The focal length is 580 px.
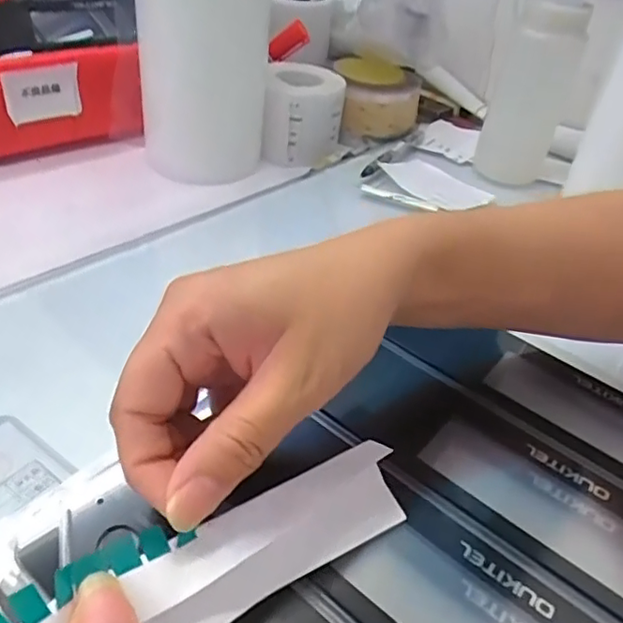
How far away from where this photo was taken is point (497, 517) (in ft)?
0.855

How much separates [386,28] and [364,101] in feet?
0.335

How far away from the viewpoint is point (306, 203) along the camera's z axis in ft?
1.745

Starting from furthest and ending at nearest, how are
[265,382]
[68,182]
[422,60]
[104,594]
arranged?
[422,60] → [68,182] → [265,382] → [104,594]

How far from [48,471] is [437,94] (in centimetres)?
62.6

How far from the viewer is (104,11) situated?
1.874 feet

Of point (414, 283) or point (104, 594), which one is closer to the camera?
point (104, 594)

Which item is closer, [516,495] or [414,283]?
[414,283]

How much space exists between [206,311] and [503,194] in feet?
1.471

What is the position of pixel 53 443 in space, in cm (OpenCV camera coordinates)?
(-16.6, 8.5, 37.1)

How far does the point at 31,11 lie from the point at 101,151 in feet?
0.499

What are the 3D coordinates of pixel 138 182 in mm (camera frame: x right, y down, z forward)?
(-159, -118, 531)

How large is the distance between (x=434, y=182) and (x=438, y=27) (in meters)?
0.199

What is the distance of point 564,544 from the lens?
255 mm

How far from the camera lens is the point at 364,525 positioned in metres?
0.243

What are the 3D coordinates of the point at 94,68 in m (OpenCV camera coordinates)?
(-0.199, -0.223, 0.531)

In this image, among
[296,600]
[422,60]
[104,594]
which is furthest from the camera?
[422,60]

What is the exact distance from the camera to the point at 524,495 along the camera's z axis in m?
0.273

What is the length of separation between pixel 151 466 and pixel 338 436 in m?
0.115

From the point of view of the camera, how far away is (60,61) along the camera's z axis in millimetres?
512

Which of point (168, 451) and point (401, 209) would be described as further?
point (401, 209)

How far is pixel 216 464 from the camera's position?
19.0 centimetres

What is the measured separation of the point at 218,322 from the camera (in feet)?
0.634
